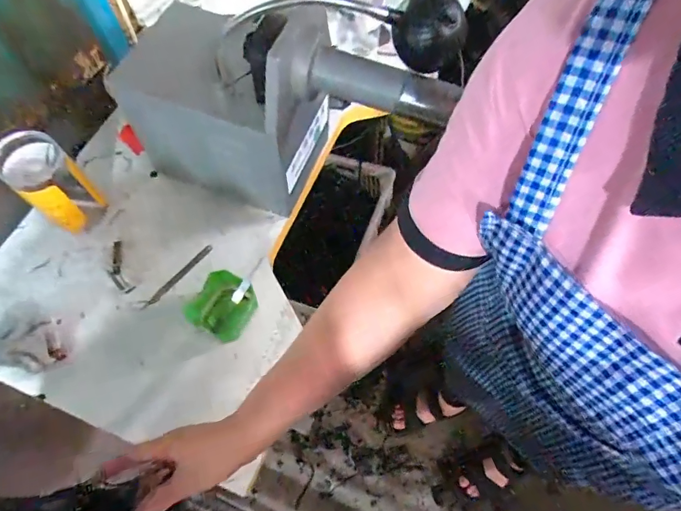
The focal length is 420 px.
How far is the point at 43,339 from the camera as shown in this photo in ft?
2.021

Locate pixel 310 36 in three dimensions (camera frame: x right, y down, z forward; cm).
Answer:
(-3.5, -25.8, 48.9)

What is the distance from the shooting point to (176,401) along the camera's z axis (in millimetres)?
635

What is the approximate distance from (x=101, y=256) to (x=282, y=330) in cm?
34.2

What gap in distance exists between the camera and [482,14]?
3.843 ft

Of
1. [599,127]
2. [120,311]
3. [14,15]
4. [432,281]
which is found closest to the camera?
[599,127]

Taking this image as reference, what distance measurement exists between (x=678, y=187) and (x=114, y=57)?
120.4cm

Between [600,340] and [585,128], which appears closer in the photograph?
[585,128]

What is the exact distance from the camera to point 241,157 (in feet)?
2.200

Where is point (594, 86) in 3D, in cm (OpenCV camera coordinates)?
(12.8, -8.5, 21.0)

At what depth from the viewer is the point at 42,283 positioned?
68.8 centimetres

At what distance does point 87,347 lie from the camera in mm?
636

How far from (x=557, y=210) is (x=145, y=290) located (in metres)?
0.623

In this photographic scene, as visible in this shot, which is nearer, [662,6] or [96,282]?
[662,6]

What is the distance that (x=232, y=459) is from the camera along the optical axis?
40.4 centimetres

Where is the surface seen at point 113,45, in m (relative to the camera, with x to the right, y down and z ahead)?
(-0.546, -0.505, 1.002)

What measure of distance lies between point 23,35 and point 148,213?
0.581 meters

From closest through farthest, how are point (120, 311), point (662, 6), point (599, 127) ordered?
point (662, 6) < point (599, 127) < point (120, 311)

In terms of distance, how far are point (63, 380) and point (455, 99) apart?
26.59 inches

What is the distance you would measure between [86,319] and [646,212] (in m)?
0.726

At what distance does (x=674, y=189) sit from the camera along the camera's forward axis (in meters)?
0.186

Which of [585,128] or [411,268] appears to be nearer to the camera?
[585,128]

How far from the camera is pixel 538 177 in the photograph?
245 millimetres
